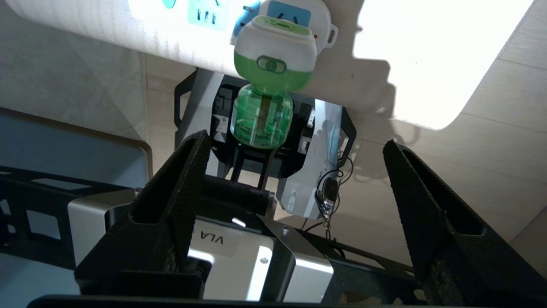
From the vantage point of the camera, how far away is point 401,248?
1.428m

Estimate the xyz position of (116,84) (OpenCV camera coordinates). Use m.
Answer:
(-0.722, -0.317, 1.254)

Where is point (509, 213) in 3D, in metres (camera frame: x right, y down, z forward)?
(1.066, 0.270, 1.224)

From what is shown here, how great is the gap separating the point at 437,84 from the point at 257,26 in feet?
0.707

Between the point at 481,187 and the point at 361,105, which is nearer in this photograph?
the point at 361,105

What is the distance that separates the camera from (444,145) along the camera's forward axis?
111.9 cm

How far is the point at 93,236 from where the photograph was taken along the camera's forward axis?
37.1 cm

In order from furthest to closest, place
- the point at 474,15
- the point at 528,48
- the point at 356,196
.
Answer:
1. the point at 356,196
2. the point at 528,48
3. the point at 474,15

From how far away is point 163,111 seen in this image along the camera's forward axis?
50.78 inches

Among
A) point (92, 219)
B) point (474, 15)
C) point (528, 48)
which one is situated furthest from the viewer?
point (528, 48)

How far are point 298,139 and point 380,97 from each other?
1.975ft

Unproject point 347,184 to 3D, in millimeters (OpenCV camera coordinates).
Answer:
(344, 142, 1282)

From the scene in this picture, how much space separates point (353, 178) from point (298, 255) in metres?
0.986

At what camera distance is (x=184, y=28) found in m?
0.293

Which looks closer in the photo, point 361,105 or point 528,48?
point 361,105

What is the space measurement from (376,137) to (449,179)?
0.388 meters

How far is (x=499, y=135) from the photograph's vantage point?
1066mm

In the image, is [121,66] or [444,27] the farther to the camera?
[121,66]

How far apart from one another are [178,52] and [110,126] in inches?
52.11

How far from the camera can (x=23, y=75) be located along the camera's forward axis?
1.309 meters

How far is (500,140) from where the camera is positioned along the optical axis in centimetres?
107.4

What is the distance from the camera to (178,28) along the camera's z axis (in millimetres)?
296

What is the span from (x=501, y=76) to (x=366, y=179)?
0.620m
